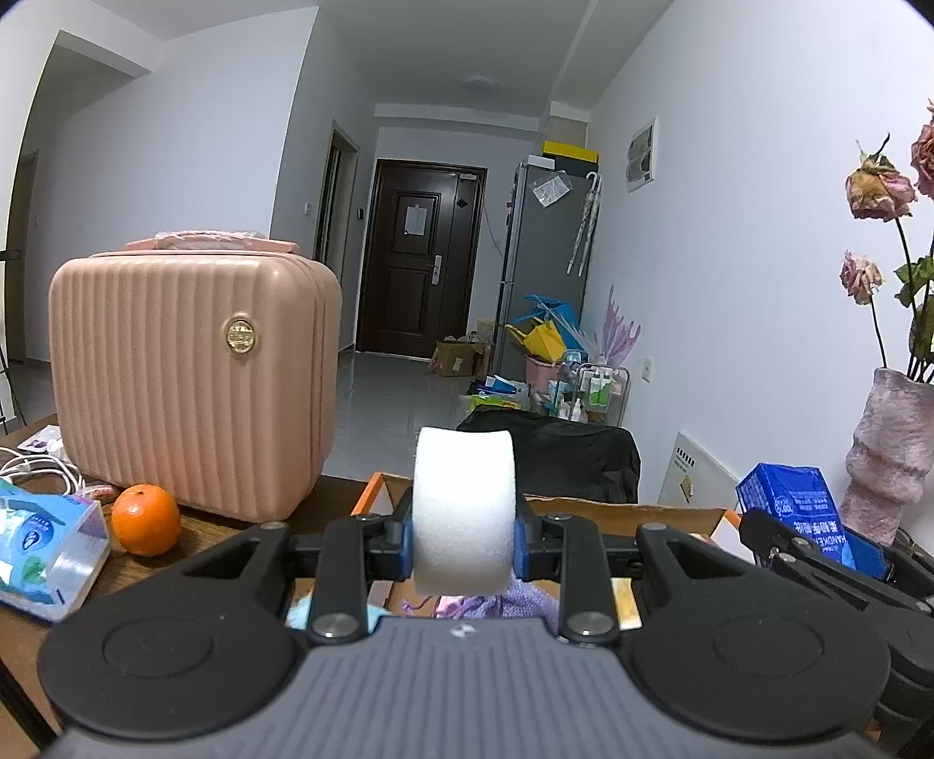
Question: Using screen coordinates where y increases downward, is the dy needed to move a cursor from the white foam roll to the gold round badge negative or positive?
Answer: Negative.

Question: If a robot that mixes up left and right were told to grab the one on the right in this view, which of the gold round badge or the white foam roll would it grab?
Answer: The gold round badge.

Question: Wedging a spacer between the white foam roll and the gold round badge, should it be placed just right or left of the gold round badge in the image?
Answer: Right.

